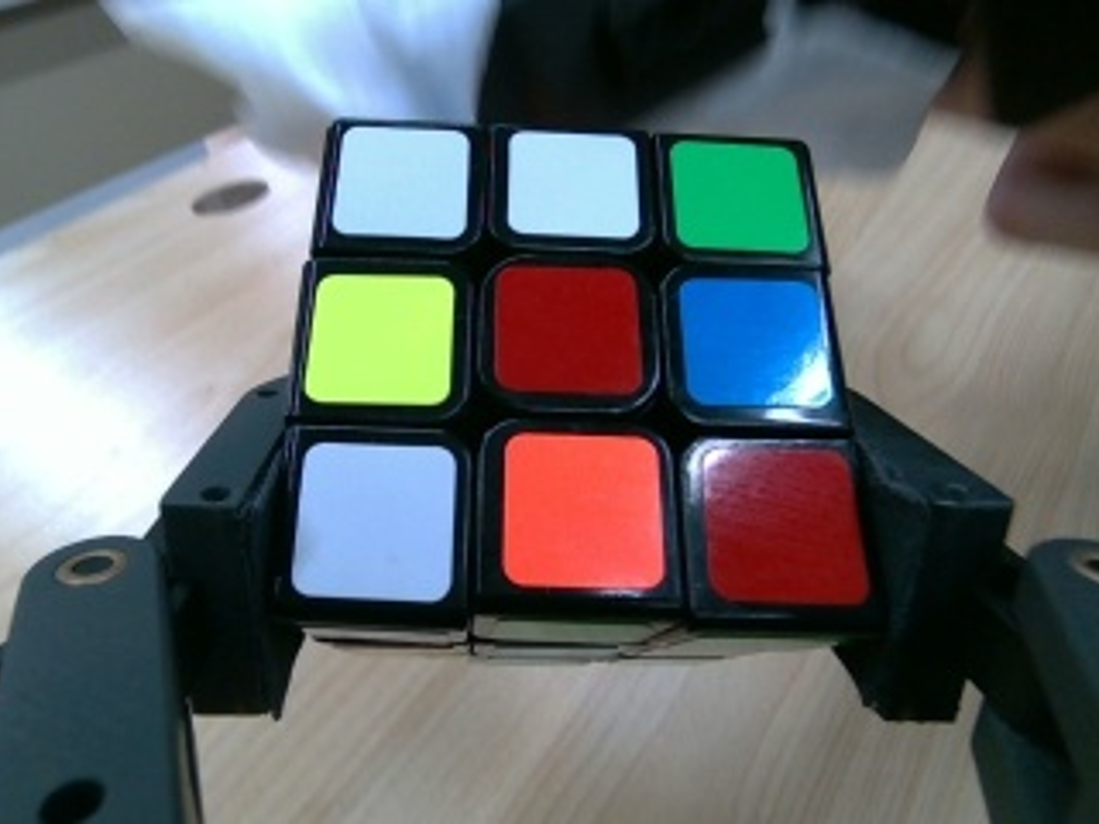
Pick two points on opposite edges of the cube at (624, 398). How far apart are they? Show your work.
Real span ~ 6.0 cm
Edge pixels: (294, 385), (846, 408)
Span in pixels = sqrt((846 - 294)**2 + (408 - 385)**2) = 552 px
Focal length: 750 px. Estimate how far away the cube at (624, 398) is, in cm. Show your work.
Distance = focal length * real span / span in pixels = 750 * 6.0 / 552 = 8.2 cm
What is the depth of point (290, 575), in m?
0.08
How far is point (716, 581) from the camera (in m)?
0.07
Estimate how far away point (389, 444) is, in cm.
8.0
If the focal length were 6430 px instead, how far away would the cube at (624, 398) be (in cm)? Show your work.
Distance = focal length * real span / span in pixels = 6430 * 6.0 / 552 = 69.9 cm
